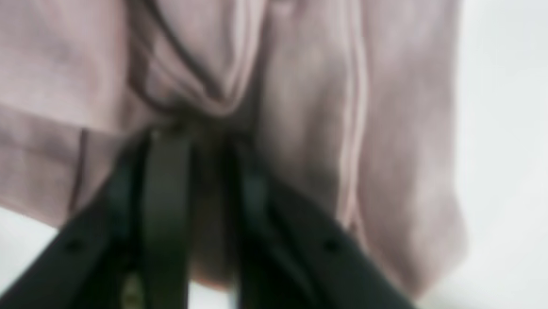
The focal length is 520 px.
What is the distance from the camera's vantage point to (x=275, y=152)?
0.389 ft

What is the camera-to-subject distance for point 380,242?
0.396 feet

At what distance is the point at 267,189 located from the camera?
10.0cm

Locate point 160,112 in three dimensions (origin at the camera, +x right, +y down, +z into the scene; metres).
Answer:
(-0.028, -0.010, 0.124)

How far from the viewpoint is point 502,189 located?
12.5 cm

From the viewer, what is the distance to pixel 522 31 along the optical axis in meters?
0.118

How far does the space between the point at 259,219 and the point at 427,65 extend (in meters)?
0.050

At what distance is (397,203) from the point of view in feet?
0.390

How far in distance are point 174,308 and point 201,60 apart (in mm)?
55

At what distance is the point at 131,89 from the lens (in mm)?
124

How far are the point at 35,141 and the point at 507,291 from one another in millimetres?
126

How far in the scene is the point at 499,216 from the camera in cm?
12.6

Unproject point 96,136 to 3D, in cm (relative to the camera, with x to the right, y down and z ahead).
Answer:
(-4.6, -0.5, 12.9)

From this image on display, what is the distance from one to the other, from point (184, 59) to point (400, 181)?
5.5cm

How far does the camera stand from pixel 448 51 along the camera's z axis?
117mm

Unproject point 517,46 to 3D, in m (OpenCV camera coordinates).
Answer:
(0.050, -0.022, 0.119)
